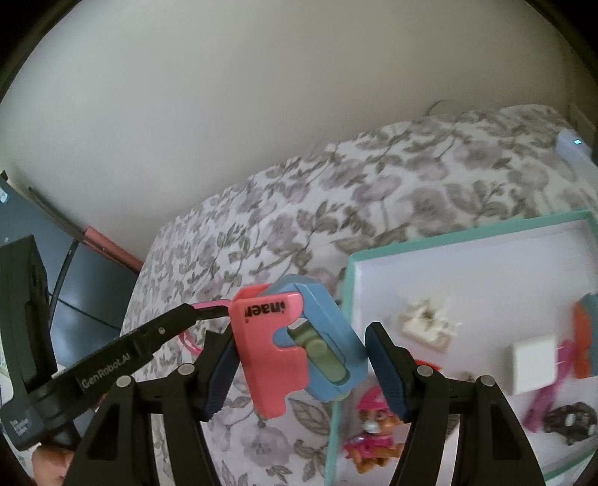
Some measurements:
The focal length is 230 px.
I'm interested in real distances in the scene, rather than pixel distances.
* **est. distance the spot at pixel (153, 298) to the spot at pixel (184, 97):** 529 mm
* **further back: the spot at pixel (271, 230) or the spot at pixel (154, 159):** The spot at pixel (154, 159)
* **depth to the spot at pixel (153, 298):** 547 mm
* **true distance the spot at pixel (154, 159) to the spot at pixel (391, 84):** 663 mm
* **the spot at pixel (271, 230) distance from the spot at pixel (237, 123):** 280 mm
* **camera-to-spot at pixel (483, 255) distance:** 171 mm
